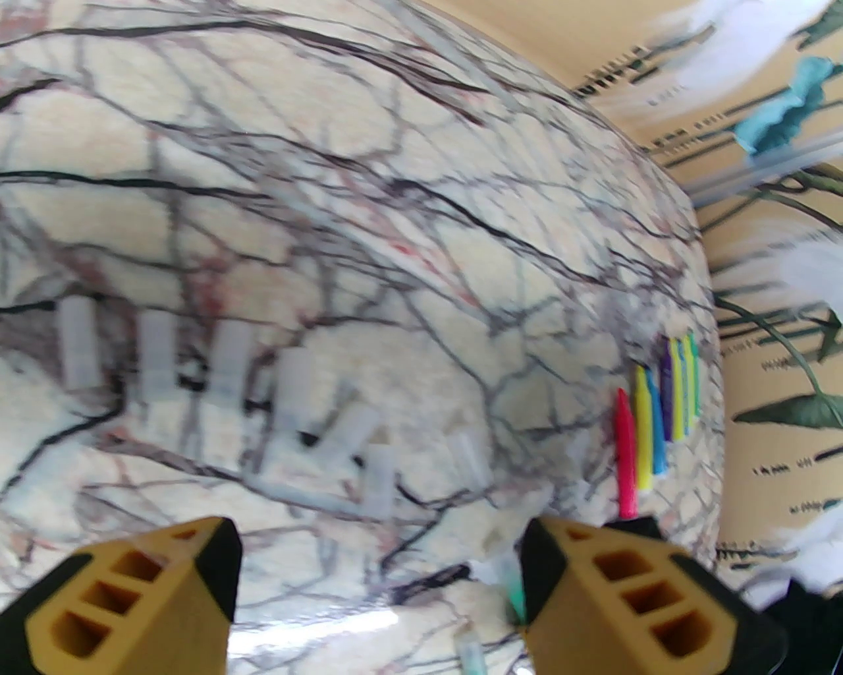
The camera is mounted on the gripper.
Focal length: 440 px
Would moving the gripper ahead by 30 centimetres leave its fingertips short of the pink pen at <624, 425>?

no

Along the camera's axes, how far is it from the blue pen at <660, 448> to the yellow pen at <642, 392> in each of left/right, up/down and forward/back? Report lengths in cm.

3.5 centimetres left, 6.0 centimetres up, 0.5 centimetres back

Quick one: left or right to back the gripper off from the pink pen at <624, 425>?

left

